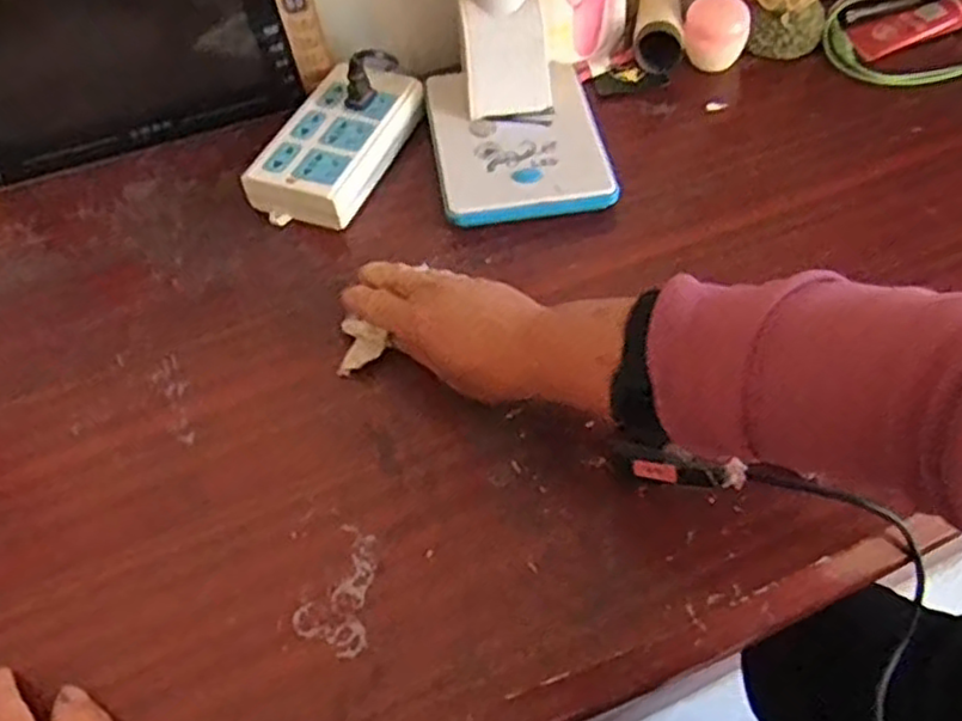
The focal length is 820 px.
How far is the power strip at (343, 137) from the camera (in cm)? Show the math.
Edge pixels: (393, 71), (276, 225)
Actual span ~ 14.9 cm
Span in pixels = sqrt((393 - 276)**2 + (225 - 71)**2) = 193 px
Depth = focal length * actual span / span in pixels = 820 * 14.9 / 193 = 63.3 cm
